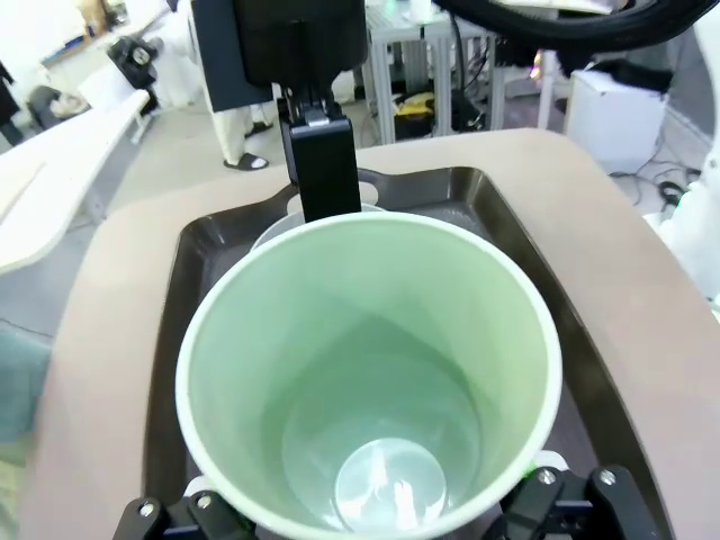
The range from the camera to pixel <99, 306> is 33.6 centimeters.
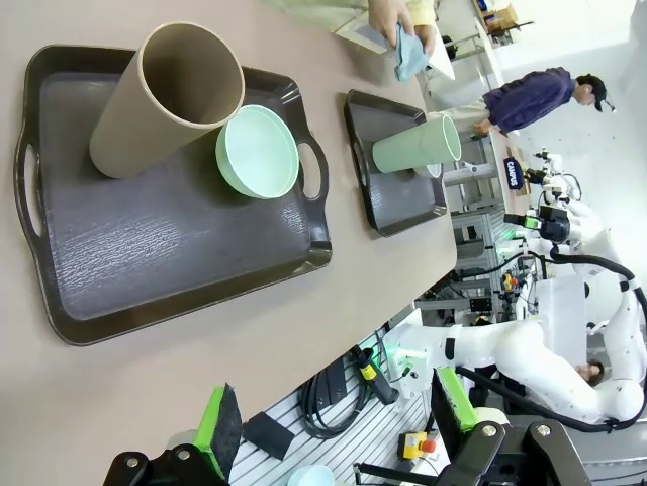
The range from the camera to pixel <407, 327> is 101.0 centimeters.
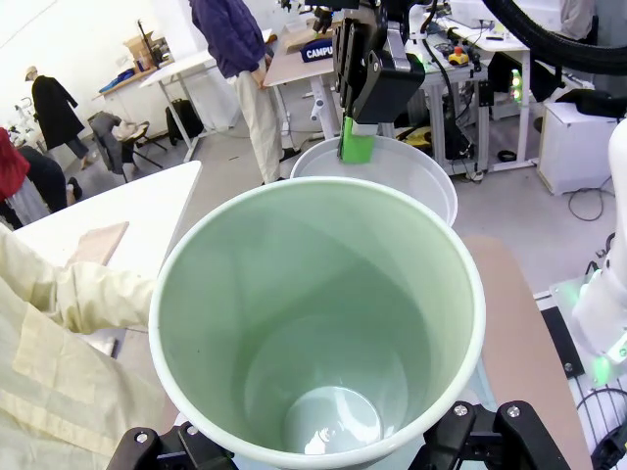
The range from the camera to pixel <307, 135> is 285.0 centimeters.
